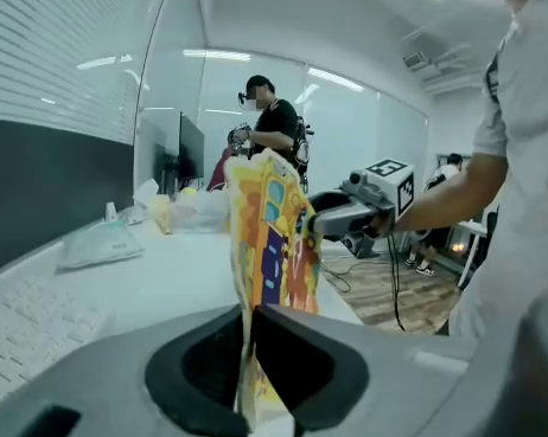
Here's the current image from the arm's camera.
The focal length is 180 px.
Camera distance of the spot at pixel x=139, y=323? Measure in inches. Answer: 6.2 inches.
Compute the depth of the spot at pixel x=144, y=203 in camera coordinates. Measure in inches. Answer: 20.1 inches.
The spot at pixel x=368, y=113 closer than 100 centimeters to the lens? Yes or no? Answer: No.
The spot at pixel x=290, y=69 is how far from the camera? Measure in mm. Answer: 1874 millimeters.
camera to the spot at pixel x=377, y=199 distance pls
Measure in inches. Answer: 9.8 inches.
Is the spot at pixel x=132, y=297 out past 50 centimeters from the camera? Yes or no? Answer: No.
